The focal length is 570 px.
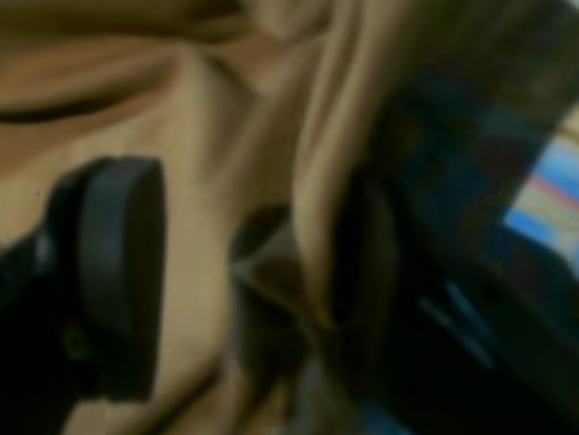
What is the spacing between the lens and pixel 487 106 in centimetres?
15.3

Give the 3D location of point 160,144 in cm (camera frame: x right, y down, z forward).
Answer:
(-3.9, -2.2, 16.9)

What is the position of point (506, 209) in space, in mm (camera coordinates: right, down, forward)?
(54, -2, 149)

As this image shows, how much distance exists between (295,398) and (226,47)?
108 millimetres

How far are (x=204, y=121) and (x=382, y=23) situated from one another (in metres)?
0.062

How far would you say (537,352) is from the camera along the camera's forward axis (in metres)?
0.068

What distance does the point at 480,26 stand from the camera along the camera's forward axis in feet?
0.513

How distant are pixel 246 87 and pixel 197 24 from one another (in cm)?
3.2

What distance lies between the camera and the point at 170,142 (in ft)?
0.541

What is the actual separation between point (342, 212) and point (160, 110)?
9.4cm

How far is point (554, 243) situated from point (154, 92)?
0.121 m

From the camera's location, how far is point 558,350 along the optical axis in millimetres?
69

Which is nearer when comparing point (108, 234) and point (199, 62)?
point (108, 234)

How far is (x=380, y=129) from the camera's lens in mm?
164

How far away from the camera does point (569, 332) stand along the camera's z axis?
14.0 cm

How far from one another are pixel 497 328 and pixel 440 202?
8.7cm

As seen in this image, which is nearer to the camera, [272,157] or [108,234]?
[108,234]

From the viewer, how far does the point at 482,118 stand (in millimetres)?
154

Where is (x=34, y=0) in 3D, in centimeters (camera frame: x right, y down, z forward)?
(-8.2, -7.0, 17.7)

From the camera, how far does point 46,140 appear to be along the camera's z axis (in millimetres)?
188
